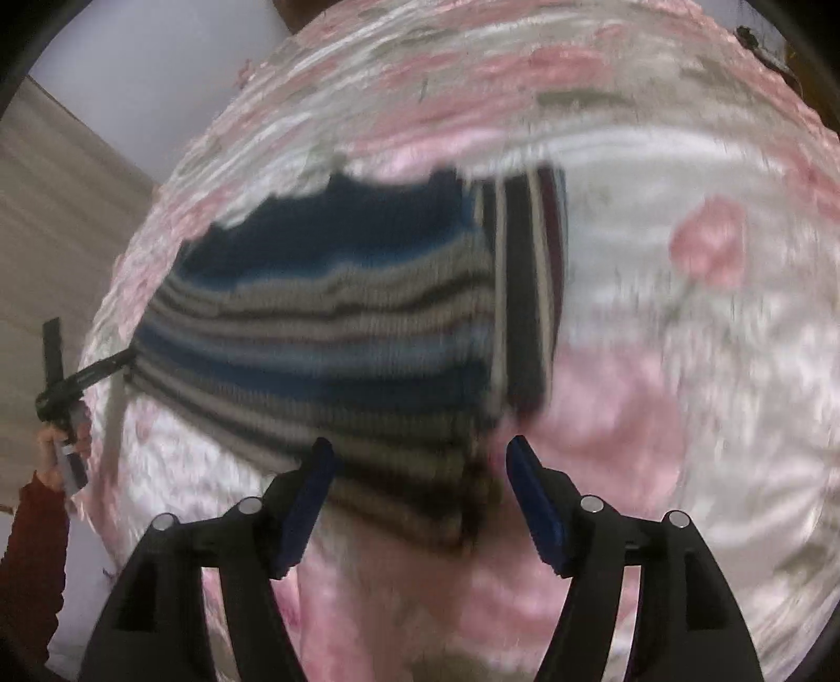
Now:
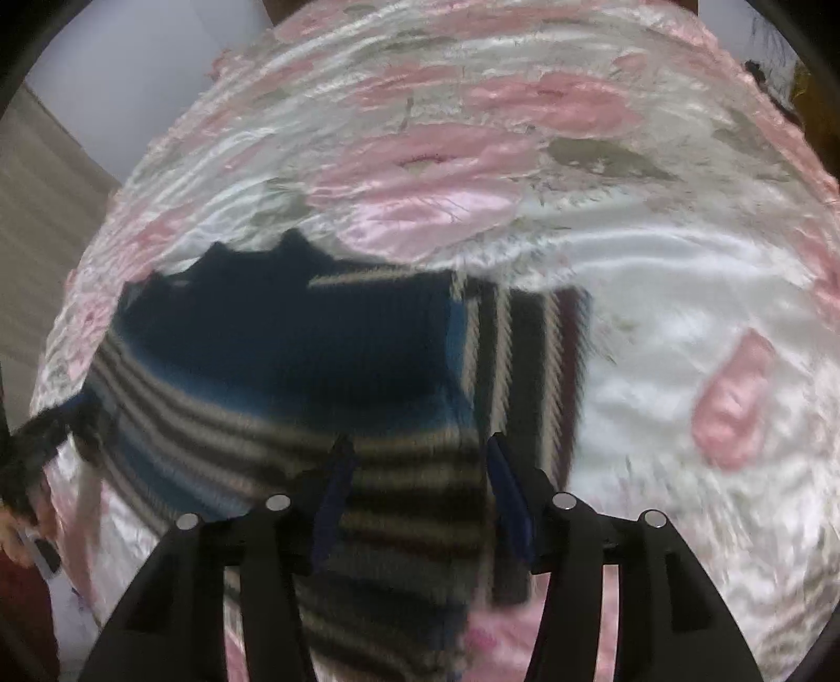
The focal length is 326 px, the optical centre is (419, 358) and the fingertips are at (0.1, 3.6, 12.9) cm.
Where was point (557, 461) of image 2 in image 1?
[551, 283]
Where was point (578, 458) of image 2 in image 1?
[569, 274]
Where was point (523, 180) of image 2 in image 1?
[516, 120]
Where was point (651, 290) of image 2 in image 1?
[622, 172]
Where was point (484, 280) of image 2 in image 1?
[485, 180]
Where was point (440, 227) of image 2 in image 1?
[453, 155]
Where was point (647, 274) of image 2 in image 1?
[617, 162]
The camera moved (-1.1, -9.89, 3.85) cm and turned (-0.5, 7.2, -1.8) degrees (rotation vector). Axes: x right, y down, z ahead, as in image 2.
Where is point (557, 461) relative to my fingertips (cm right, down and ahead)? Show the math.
Match in image 1: (551, 283)
Lens distortion: too large to triangulate
Depth ≈ 13.8 cm
Right of the camera ≈ 6.5 cm
Down from the camera ≈ 4.9 cm
Offset = (right, down, depth) − fingertips = (6.5, 4.9, 13.8) − (0.1, 3.6, 12.9) = (6.4, 1.3, 0.9) cm
Between the fingers? no
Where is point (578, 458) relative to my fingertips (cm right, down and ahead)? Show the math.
Match in image 1: (569, 274)
Lens distortion: too large to triangulate
Depth ≈ 15.0 cm
Right of the camera ≈ 8.3 cm
Down from the camera ≈ 5.3 cm
Offset = (right, down, depth) − fingertips = (8.3, 5.3, 15.0) − (0.1, 3.6, 12.9) = (8.2, 1.7, 2.1) cm
Between the fingers? no
